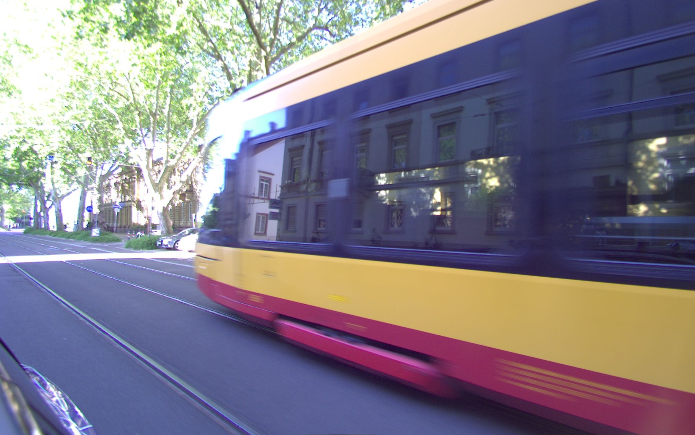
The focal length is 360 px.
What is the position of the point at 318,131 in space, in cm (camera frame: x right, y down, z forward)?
(-25, -86, 374)

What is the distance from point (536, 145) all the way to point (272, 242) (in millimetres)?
3449

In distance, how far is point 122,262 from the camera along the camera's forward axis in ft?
49.8

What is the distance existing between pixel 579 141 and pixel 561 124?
32cm

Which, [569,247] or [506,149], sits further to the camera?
[506,149]

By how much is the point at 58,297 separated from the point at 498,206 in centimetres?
877

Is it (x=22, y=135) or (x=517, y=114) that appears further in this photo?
(x=22, y=135)

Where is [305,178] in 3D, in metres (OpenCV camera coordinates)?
(-0.40, -0.40, 3.92)

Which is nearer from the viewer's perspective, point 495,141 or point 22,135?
point 495,141

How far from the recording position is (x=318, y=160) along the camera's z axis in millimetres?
4328

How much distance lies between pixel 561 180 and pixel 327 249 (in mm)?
3041

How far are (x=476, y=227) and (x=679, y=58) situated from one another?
4.38 feet

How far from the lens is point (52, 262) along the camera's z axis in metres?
15.0

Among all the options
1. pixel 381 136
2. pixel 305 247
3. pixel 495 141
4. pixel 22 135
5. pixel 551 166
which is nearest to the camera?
pixel 495 141

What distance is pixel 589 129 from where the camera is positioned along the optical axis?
161 inches

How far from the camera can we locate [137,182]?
5774cm

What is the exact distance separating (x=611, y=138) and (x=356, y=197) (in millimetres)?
2955

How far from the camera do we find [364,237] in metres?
3.47

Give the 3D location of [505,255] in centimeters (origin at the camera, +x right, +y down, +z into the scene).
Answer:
(107, 25, 235)

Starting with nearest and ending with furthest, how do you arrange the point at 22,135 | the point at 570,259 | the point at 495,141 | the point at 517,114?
the point at 570,259 → the point at 495,141 → the point at 517,114 → the point at 22,135

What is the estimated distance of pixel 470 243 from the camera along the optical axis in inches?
98.8

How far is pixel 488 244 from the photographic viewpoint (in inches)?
96.4

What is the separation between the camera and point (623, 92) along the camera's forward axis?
345 cm
